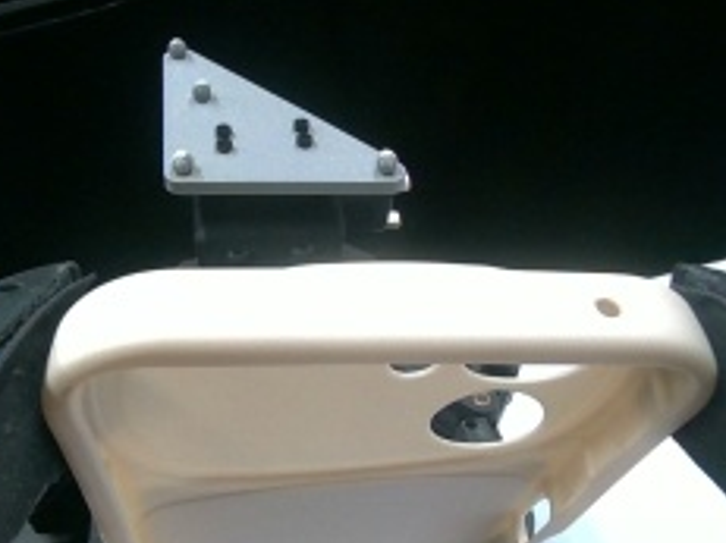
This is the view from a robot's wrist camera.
I want to know how far the spot at pixel <149, 437> is from the camera.
Options: 86 mm | 55 mm

86 mm

Tell me the distance from the viewpoint to the spot at pixel <620, 174>.
Options: 812 mm | 1149 mm

1149 mm

Based on this photo, what's the distance between the spot at pixel <284, 535> and the spot at pixel <419, 334>?
Options: 27 mm | 60 mm | 130 mm

60 mm

